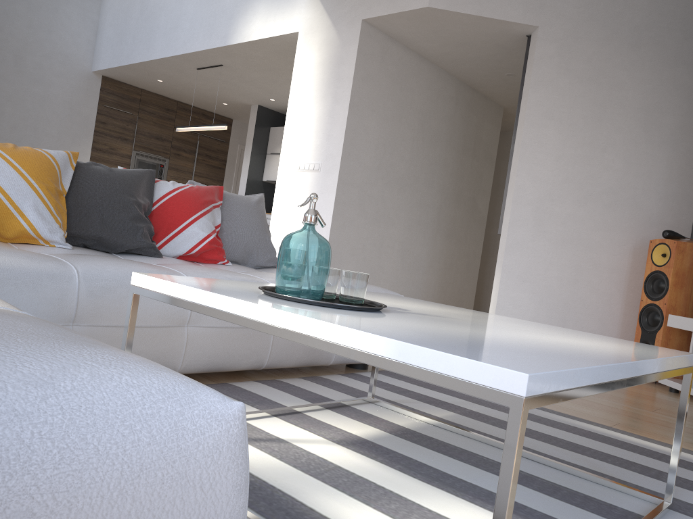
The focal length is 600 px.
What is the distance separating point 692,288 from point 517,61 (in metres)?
2.45

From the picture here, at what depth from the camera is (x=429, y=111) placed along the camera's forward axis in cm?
577

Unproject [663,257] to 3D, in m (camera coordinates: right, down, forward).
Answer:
(2.24, -0.02, 4.25)

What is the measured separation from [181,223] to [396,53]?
323 cm

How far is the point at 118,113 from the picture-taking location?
8.43 metres

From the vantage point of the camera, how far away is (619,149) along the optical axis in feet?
15.1

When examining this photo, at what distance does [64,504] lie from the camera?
18.7 inches

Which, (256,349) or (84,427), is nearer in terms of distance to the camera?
(84,427)

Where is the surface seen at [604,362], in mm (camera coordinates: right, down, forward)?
(479, 192, 1116)

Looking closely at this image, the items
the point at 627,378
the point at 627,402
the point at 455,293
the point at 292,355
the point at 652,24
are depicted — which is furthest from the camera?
the point at 455,293

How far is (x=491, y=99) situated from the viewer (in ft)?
21.7

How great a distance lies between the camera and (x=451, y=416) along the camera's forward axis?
232 cm

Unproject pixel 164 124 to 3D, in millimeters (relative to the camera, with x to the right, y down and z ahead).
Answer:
(-2727, -2028, 8972)

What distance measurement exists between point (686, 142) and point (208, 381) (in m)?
4.13

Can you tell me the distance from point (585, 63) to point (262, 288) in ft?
13.2

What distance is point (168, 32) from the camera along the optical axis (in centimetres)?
688

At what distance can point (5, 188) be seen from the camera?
222cm

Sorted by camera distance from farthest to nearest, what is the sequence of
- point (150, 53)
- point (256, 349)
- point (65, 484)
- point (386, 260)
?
1. point (150, 53)
2. point (386, 260)
3. point (256, 349)
4. point (65, 484)

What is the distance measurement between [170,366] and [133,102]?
24.2 ft

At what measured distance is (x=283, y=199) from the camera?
5.34m

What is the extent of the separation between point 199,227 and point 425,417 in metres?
1.39

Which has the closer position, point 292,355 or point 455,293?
point 292,355

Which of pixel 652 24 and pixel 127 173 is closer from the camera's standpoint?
pixel 127 173
